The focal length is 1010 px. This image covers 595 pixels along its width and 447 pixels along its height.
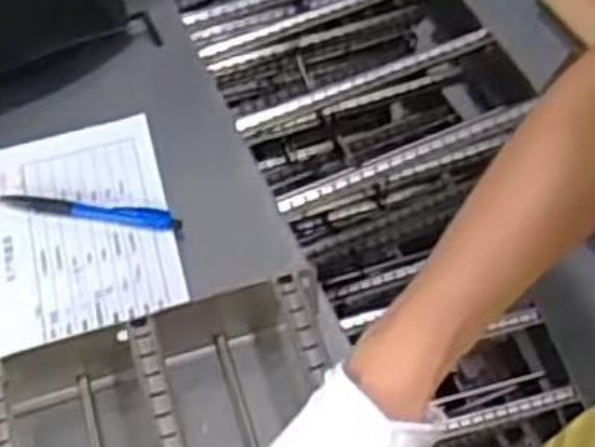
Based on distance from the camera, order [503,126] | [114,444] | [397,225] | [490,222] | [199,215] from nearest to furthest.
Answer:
[490,222], [114,444], [199,215], [503,126], [397,225]

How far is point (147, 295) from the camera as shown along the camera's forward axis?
644mm

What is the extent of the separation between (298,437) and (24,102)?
415 mm

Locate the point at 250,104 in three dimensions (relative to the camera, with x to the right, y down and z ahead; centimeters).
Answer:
(-4.8, -12.3, 103.1)

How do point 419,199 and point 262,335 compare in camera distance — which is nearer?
point 262,335

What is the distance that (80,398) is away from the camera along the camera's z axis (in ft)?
1.990

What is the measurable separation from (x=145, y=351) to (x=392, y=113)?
1.552ft

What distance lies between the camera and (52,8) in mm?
801

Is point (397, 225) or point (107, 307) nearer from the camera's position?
point (107, 307)

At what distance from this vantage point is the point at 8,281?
2.132 ft

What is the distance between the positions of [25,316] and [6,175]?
4.48 inches

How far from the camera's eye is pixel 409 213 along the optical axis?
2.967 ft

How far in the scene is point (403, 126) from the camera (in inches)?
38.22

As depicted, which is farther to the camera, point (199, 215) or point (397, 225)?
point (397, 225)

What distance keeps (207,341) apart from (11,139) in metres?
0.221

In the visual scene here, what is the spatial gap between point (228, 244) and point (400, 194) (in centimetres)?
24.5

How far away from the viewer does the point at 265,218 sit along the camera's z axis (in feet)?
2.249

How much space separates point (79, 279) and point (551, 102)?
334 mm

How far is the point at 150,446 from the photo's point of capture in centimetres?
61.2

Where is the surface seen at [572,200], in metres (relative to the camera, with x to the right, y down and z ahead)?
(0.119, -0.010, 0.441)

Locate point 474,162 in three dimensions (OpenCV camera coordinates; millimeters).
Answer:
(155, -54, 887)

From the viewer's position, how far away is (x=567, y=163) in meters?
0.437

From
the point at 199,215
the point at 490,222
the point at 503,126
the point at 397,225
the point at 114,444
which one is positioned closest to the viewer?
the point at 490,222
